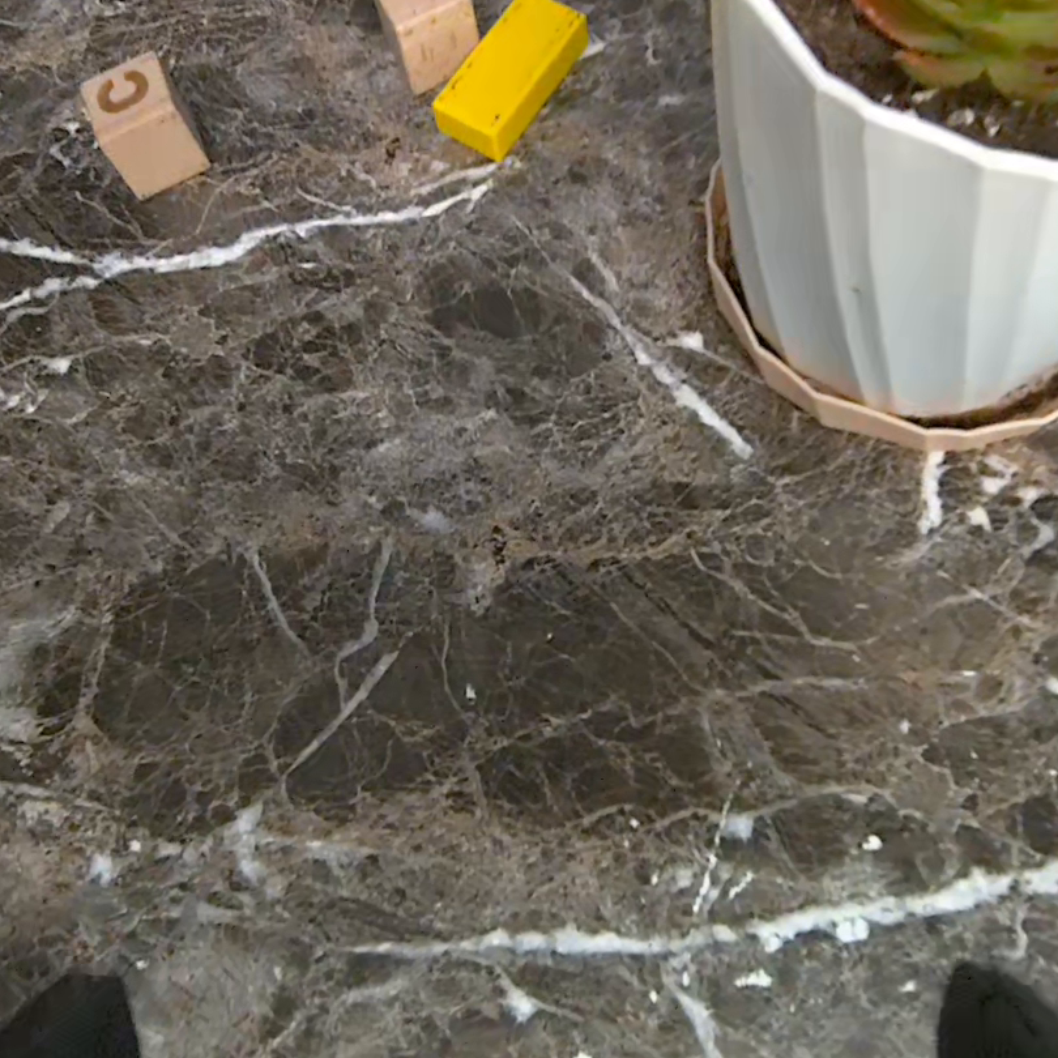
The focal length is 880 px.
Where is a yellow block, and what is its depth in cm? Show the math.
Position in the image: (506, 81)
Edges: (460, 141), (561, 5)
Size in pixels = √((561 - 460)² + (141 - 5)²) = 169 px
True size ≈ 6.1 cm
Depth = focal length · true size / size in pixels = 880 · 6.1 / 169 = 31.8 cm
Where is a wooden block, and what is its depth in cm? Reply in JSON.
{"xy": [427, 9], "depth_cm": 30.6}
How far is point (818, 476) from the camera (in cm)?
26.4
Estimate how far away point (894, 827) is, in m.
0.23
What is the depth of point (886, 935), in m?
0.22
